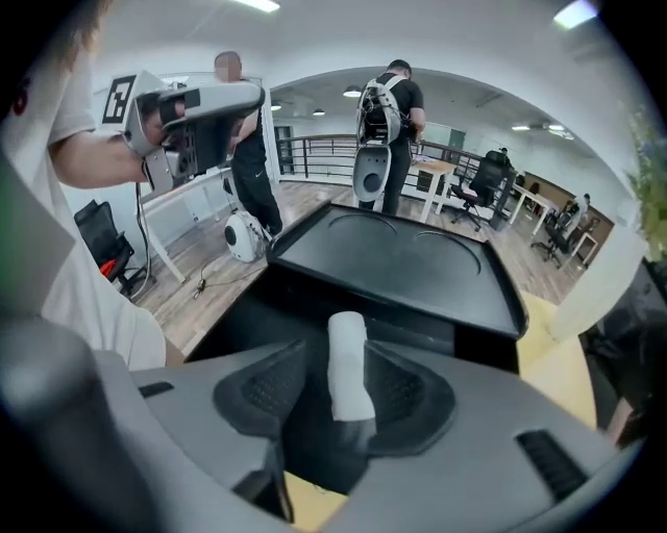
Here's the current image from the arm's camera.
Query: How far from the camera would you say pixel column 229, row 236 is? Report lengths in m. Answer in a sentence.
Result: Pixel column 229, row 236 sits about 1.37 m away.
Query: Please tell me the depth of pixel column 471, row 233 as seen from the camera. Report lengths in m. Answer in a sentence.
Result: Its depth is about 1.68 m.
Query: Say how far pixel column 360, row 161 is from pixel column 442, row 168. Report lengths in m. Answer in a sentence.
Result: They're about 0.83 m apart.
Query: What's the depth to pixel column 362, row 158? Report lengths in m. Answer in a sentence.
Result: Its depth is about 1.15 m.
Query: 3 m: is pixel column 396, row 182 farther than that from the camera? (yes/no)
Result: no
